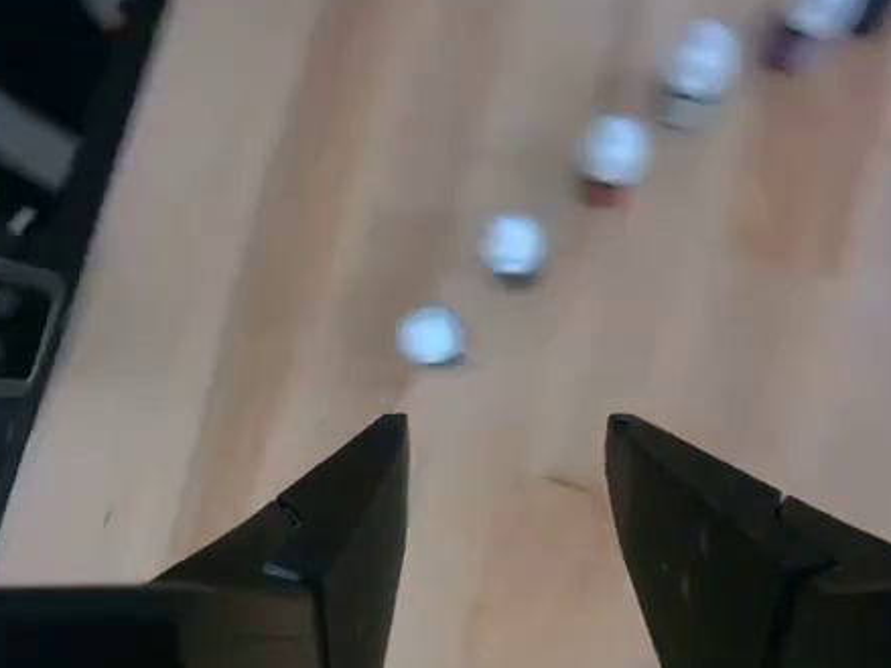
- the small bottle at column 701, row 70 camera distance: 20cm
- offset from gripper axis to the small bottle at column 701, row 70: 6cm to the right and 6cm up
